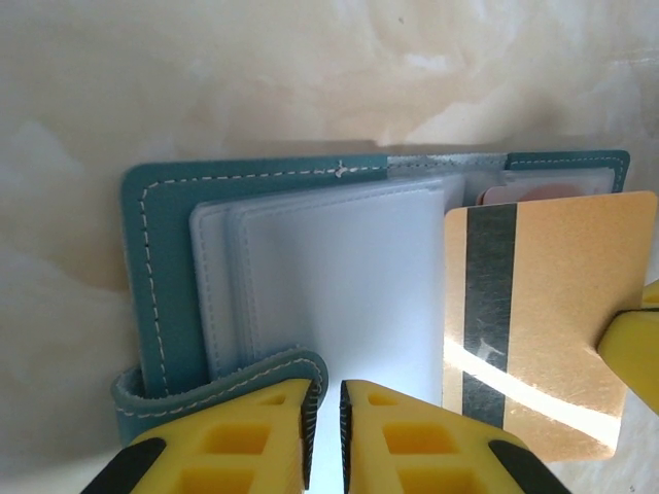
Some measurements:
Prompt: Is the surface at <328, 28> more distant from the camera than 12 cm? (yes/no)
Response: no

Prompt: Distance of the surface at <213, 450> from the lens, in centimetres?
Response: 7.0 cm

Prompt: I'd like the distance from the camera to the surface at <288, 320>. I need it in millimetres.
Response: 88 mm

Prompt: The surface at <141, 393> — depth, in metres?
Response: 0.080 m

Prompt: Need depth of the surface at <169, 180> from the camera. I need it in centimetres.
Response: 7.2 cm

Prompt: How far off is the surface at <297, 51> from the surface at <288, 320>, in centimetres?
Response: 5.6 cm

